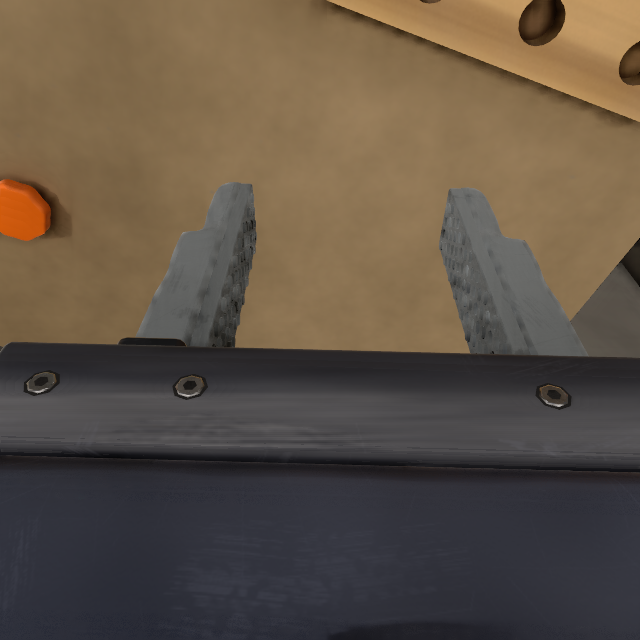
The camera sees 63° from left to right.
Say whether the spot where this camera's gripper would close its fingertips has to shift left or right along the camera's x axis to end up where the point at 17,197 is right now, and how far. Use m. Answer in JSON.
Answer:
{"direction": "left", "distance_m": 0.232}

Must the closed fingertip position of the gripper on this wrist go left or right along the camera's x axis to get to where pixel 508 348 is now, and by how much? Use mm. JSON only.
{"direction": "right", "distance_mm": 27}

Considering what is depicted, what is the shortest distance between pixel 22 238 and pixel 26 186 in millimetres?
43

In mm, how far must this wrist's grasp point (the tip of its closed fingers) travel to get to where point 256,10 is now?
236

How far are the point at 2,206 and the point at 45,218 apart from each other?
30 mm

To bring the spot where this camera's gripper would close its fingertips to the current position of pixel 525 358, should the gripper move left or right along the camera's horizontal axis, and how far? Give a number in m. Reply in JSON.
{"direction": "right", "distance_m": 0.022}

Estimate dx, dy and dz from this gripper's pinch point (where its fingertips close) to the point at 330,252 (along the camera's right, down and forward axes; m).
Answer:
(0.000, -0.024, 0.277)

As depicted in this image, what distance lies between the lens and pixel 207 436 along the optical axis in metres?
0.066

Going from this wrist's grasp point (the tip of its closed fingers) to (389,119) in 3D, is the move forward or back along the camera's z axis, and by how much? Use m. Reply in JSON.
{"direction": "forward", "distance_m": 0.206}

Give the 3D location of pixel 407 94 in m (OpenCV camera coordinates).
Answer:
(0.059, -0.153, 0.356)

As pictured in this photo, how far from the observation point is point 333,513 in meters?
0.058

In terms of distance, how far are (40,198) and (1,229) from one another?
0.042 meters

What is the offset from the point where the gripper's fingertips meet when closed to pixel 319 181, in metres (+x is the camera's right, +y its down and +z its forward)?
(-0.009, -0.073, 0.237)

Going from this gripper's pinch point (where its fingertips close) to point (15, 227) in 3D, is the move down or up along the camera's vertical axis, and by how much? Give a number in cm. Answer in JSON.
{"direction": "up", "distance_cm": 3.9}

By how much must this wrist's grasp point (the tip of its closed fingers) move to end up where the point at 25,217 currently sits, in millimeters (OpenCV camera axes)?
(-232, -46, 237)

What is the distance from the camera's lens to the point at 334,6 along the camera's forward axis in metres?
0.324

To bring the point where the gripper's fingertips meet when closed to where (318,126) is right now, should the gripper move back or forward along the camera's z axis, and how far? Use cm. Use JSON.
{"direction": "forward", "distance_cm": 21.1}

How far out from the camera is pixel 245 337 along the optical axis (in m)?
0.501

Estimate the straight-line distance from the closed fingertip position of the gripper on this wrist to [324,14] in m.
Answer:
0.230

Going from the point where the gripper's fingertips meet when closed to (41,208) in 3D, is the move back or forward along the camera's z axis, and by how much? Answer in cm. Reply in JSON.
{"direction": "forward", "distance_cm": 23.3}
